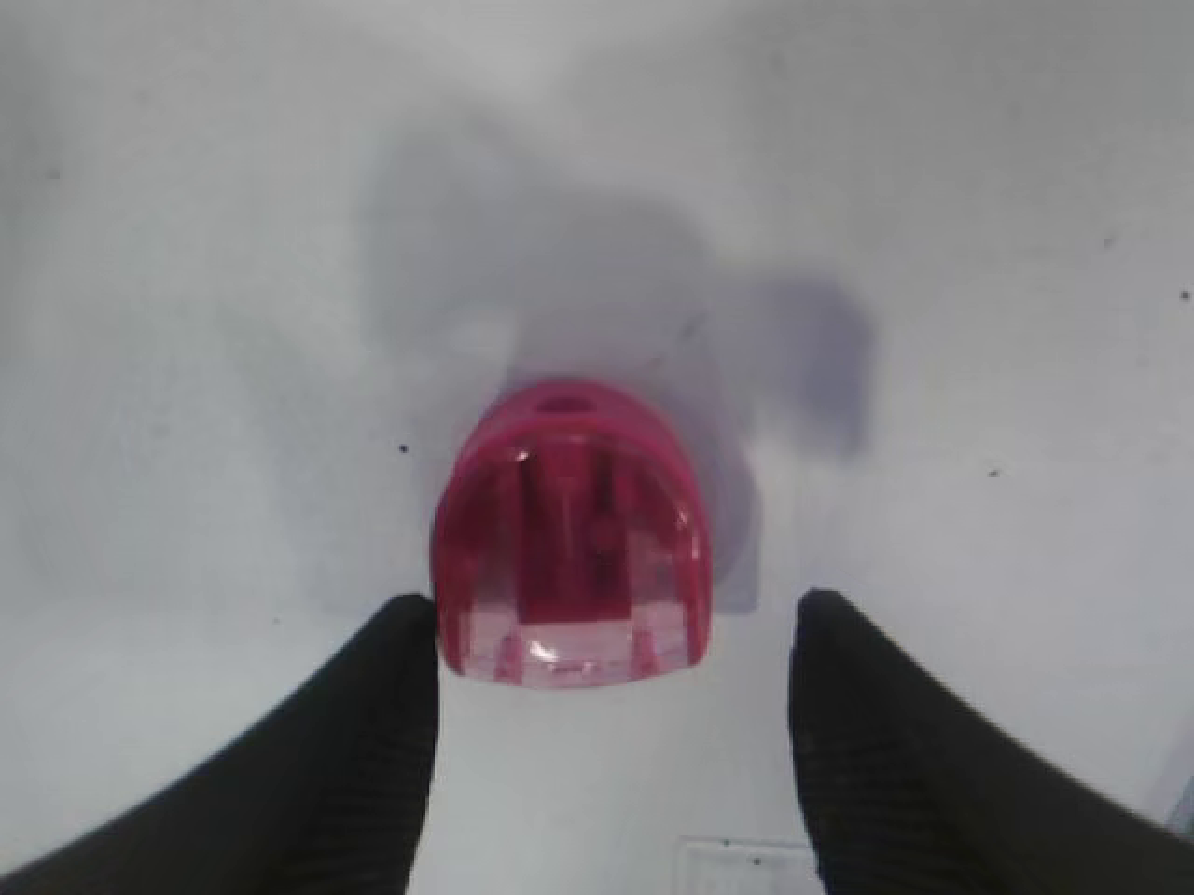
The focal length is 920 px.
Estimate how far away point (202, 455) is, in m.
0.13
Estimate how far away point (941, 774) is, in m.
0.08
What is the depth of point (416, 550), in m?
0.13
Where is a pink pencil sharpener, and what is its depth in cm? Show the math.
Location: (569, 539)
Opposite edges: (570, 381), (570, 685)
Size in pixels = 685 − 381 = 304 px
Real size ≈ 4.1 cm
Depth = focal length × real size ÷ size in pixels = 920 × 4.1 ÷ 304 = 12.4 cm
